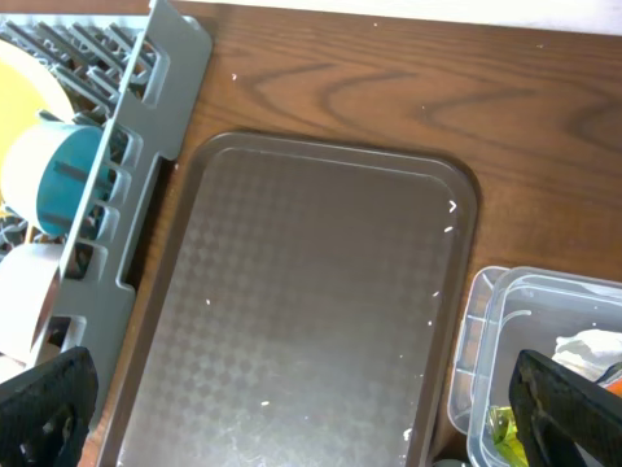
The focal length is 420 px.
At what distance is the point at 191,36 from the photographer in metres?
0.468

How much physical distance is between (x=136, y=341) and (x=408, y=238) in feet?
0.995

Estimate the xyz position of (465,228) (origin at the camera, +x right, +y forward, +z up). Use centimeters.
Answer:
(13.9, 38.3, 0.4)

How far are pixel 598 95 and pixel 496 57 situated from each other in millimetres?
95

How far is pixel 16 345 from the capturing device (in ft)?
1.185

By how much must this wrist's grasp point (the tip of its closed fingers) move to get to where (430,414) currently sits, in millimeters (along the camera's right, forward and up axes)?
(103, 259, -117)

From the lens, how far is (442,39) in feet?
1.424

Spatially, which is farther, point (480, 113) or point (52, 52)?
point (52, 52)

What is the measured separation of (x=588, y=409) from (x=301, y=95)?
43.3cm

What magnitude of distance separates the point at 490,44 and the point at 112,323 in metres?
0.478

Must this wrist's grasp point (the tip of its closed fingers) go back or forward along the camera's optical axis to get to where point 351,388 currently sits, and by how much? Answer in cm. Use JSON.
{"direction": "forward", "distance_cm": 28.4}

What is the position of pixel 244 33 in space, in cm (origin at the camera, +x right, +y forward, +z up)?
(-8.1, 50.2, 24.1)

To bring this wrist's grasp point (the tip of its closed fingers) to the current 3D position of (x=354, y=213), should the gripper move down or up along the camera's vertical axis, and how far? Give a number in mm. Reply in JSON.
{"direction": "up", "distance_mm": 54}

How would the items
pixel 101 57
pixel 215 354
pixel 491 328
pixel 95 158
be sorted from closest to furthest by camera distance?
pixel 491 328
pixel 95 158
pixel 215 354
pixel 101 57

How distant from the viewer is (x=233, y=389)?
405mm

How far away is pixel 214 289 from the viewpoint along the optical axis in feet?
1.425

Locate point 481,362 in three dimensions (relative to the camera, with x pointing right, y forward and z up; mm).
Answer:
(142, 354, -108)

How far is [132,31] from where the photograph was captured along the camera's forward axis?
1.432ft

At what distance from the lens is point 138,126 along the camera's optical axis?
42.1cm

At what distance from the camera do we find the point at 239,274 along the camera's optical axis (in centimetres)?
43.1

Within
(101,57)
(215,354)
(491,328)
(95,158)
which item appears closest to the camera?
(491,328)

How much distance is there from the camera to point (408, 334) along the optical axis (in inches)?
14.81

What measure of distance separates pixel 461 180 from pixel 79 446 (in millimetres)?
370

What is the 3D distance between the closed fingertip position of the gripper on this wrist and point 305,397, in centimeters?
31.4

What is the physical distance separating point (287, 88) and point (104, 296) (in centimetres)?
29.4

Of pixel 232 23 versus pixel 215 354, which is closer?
pixel 215 354

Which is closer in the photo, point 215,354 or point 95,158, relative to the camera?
point 95,158
